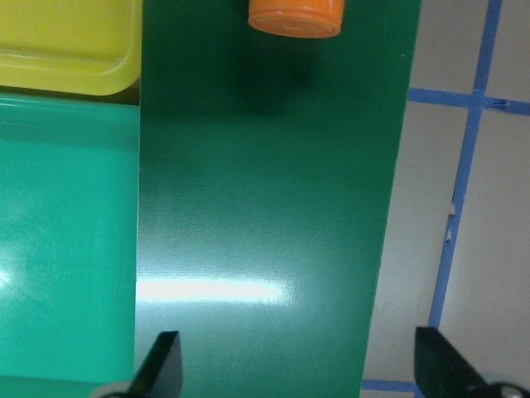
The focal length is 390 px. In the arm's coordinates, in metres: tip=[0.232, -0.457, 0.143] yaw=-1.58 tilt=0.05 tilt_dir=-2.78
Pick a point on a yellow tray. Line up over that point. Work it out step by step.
Yellow tray: pixel (69, 46)
Where the gripper would land: (283, 273)
Error right in the picture ≈ -0.146 m
Error up in the picture ≈ 0.150 m
Picture right, in the arm's axes = (cos(yaw), sin(yaw)) = (cos(-1.58), sin(-1.58)) = (-0.009, -1.000)
Picture up, in the arm's axes = (-sin(yaw), cos(yaw)) = (1.000, -0.009)
Move = error right * picture right + error up * picture up = -0.146 * (-0.009, -1.000) + 0.150 * (1.000, -0.009) = (0.151, 0.145) m
New position = tip + move = (0.232, -0.457) + (0.151, 0.145) = (0.383, -0.312) m
Length of the move = sqrt(0.151^2 + 0.145^2) = 0.209 m
Lined up before the move (within 0.02 m)? 0.209 >= 0.02, so no
